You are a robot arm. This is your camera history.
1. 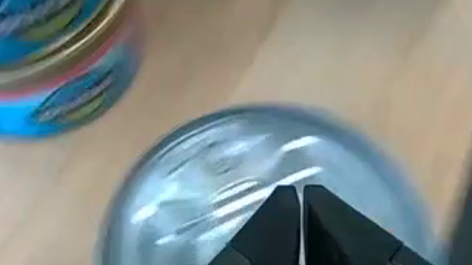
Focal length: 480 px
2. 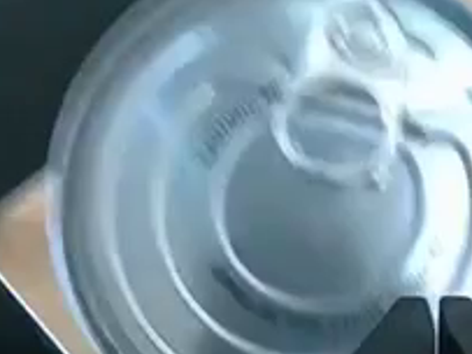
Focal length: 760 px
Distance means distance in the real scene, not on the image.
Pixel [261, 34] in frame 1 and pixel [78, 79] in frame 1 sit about 8 cm from each other.
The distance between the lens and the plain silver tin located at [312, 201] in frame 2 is 13 cm.
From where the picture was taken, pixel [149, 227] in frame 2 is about 13 cm away.
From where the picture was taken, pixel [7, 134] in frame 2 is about 31 cm away.
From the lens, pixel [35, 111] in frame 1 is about 15 cm away.
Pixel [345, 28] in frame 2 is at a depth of 13 cm.
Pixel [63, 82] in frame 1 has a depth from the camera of 15 cm.
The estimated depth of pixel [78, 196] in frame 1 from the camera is 16 cm.
